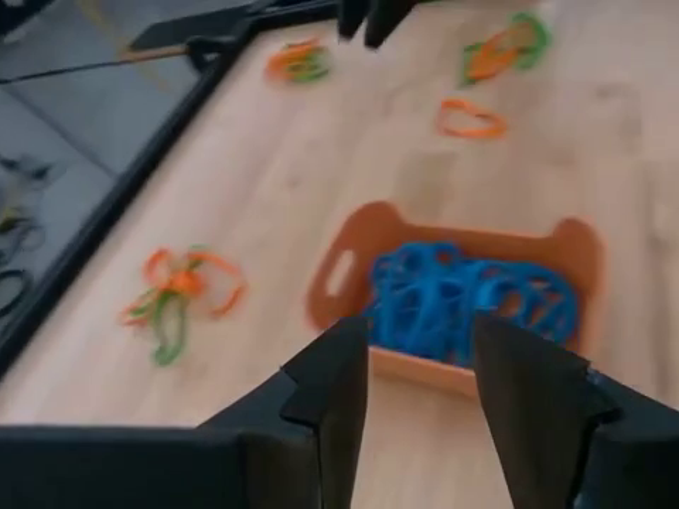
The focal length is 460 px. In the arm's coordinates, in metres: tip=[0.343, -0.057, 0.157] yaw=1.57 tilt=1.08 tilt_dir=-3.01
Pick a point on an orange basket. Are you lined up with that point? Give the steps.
Orange basket: at (375, 233)
Where the gripper would land if lowered straight down: (480, 501)
Error right in the picture ≈ -0.043 m
Error up in the picture ≈ 0.155 m
Picture right, in the arm's axes = (cos(yaw), sin(yaw)) = (cos(1.57), sin(1.57)) = (0.001, 1.000)
Picture up, in the arm's axes = (-sin(yaw), cos(yaw)) = (-1.000, 0.001)
Move = error right · picture right + error up · picture up = -0.043 · (0.001, 1.000) + 0.155 · (-1.000, 0.001) = (-0.155, -0.043) m
Target = tip + move = (0.343, -0.057) + (-0.155, -0.043) = (0.188, -0.100) m
Length of the move = √((-0.155)² + (-0.043)²) = 0.161 m
Lined up (within 0.02 m)? 0.161 ≥ 0.02, so no
